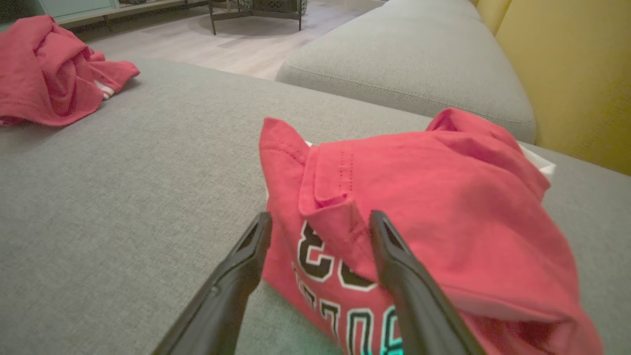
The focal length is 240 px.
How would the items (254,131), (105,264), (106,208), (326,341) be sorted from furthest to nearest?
(254,131) > (106,208) > (105,264) > (326,341)

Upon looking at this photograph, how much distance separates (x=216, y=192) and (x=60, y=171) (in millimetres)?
131

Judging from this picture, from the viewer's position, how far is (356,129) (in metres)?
0.256

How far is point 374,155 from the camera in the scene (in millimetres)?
136

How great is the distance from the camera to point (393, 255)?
0.077m

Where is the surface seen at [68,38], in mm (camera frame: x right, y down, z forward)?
(-276, -154, 255)

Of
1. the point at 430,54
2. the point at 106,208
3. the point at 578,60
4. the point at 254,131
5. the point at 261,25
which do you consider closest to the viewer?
the point at 106,208

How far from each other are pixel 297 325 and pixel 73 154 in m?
0.230

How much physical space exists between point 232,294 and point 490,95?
1.786ft

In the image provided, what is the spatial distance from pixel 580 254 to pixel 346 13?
9.900 feet

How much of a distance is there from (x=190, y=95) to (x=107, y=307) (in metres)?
0.240

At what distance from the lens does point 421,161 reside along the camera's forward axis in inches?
5.15

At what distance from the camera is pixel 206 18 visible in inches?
80.81

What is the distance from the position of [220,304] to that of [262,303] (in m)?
0.069

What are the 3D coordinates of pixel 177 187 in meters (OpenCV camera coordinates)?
(-0.101, 0.008, 0.178)

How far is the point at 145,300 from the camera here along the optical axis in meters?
0.124

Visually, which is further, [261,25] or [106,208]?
[261,25]

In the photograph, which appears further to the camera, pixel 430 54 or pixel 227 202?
pixel 430 54

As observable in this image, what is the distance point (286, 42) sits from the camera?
1.681m

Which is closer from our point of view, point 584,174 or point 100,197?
point 100,197

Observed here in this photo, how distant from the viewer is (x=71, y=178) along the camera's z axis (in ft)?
0.588

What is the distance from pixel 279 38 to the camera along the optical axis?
1.741 m

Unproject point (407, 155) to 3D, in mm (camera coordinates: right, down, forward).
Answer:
(51, -12, 135)
